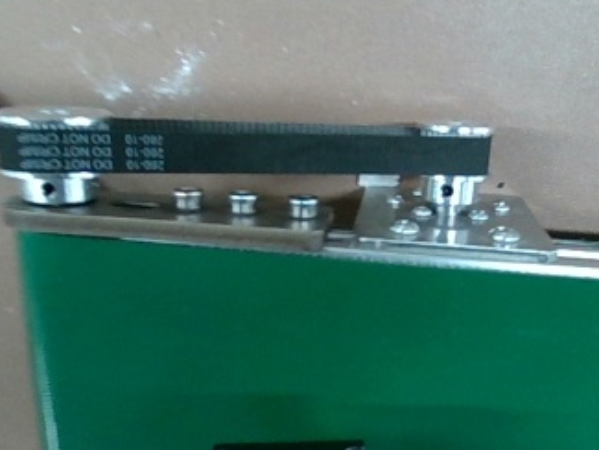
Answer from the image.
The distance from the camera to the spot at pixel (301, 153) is 7 in.
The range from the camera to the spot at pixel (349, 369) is 7 in.
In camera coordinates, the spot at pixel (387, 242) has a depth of 7 in.
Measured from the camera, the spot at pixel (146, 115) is 9 in away.
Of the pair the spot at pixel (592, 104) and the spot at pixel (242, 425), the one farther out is the spot at pixel (592, 104).
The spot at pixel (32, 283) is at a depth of 7 in.
